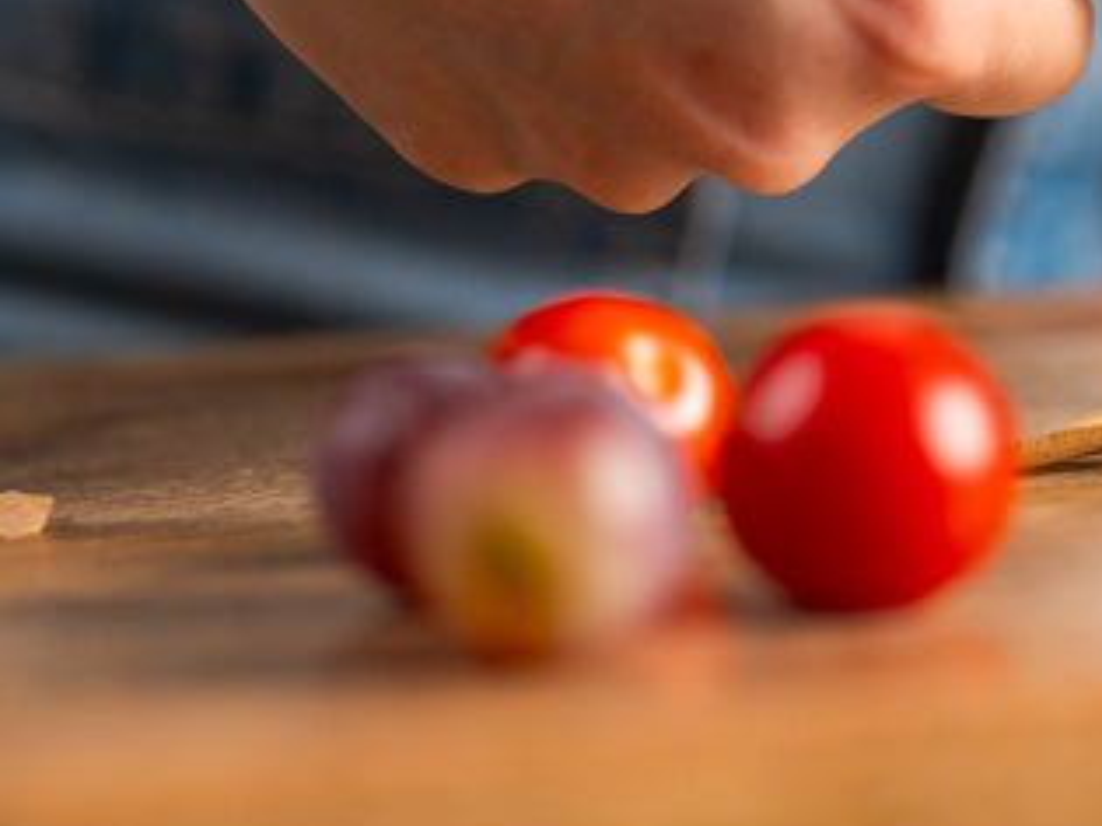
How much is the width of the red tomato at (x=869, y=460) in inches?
Looks like 1.2 in.

